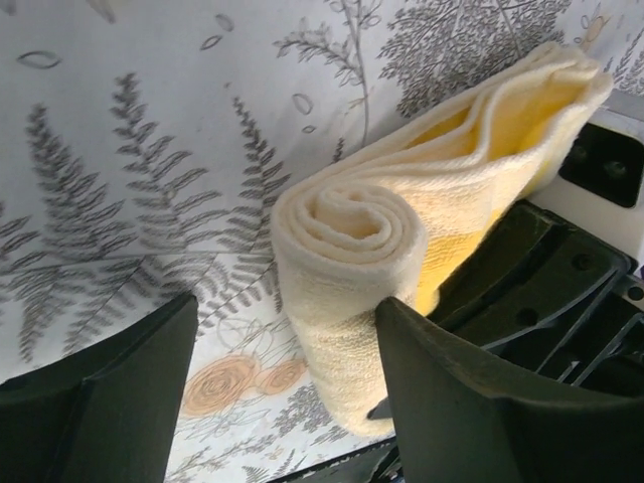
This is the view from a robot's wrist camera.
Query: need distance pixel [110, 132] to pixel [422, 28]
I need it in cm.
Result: The distance is about 9.8 centimetres.
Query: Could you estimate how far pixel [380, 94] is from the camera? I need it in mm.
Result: Depth: 143 millimetres.
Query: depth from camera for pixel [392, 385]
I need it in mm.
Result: Pixel [392, 385] sits about 125 millimetres away.
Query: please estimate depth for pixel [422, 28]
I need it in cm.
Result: That's 13.7 centimetres.
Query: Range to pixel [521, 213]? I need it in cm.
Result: The camera is 21.0 centimetres from pixel [521, 213].
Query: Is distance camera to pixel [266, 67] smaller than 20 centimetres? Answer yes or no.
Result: yes
